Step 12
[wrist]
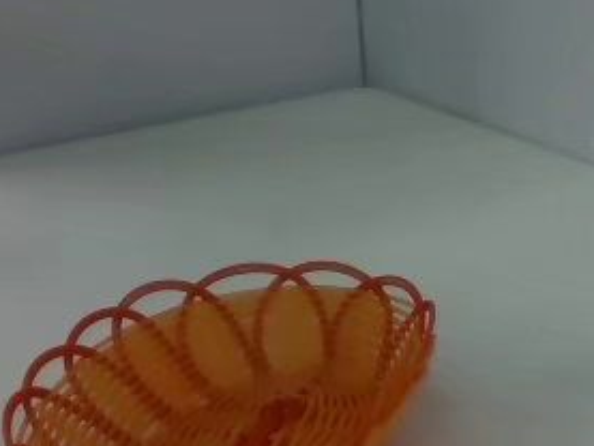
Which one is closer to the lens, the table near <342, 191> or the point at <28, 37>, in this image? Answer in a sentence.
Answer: Pretty sure it's the table near <342, 191>.
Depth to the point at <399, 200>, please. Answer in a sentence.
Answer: It's roughly 73.9 cm from the lens.
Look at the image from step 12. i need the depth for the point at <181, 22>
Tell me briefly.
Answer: Looks like 93.2 cm.
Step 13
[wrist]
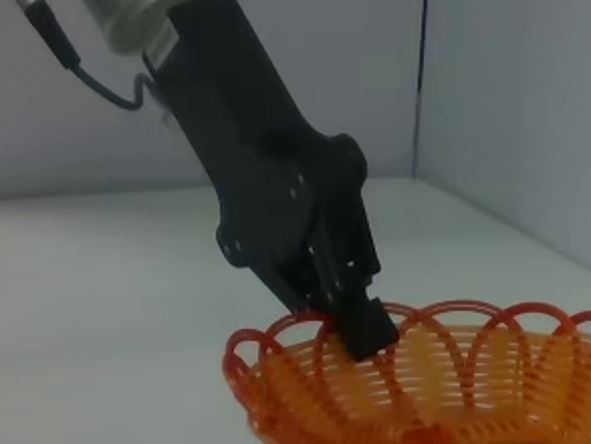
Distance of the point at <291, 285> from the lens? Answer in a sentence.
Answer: Its depth is about 43.4 cm.
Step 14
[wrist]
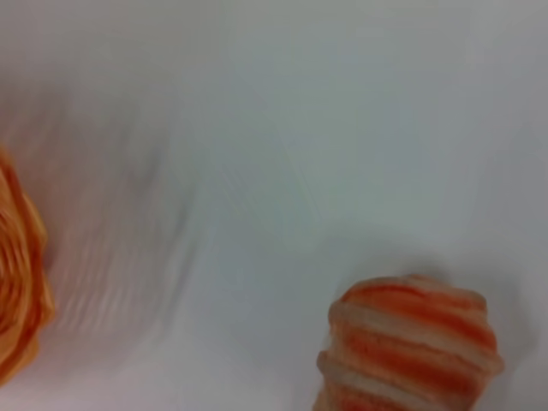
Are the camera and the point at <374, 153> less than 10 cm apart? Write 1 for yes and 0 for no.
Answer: 0
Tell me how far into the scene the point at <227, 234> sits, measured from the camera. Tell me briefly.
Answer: Maybe 22.2 cm.
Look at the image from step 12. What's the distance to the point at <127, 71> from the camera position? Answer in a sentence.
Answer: The depth is 92.7 cm.
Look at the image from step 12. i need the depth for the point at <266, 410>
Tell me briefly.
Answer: Depth: 47.9 cm.
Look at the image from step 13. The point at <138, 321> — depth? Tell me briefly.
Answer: Looks like 67.4 cm.
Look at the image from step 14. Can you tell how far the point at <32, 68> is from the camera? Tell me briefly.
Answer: Roughly 24.8 cm from the viewpoint.
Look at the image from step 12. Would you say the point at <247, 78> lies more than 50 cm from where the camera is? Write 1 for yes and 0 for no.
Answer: 1
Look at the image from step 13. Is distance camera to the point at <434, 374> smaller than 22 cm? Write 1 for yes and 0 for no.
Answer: 0
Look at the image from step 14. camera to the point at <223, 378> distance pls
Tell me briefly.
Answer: 21.1 cm from the camera.
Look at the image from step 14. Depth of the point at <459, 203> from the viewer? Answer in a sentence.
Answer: That's 21.3 cm.
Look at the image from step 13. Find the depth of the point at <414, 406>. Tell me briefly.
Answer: Somewhere near 46.5 cm.
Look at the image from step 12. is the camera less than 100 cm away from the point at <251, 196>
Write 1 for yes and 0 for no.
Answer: 1
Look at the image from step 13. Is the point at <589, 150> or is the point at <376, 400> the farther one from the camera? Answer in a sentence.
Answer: It's the point at <589, 150>.
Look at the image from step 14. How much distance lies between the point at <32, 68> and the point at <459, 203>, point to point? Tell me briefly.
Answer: ~20.5 cm
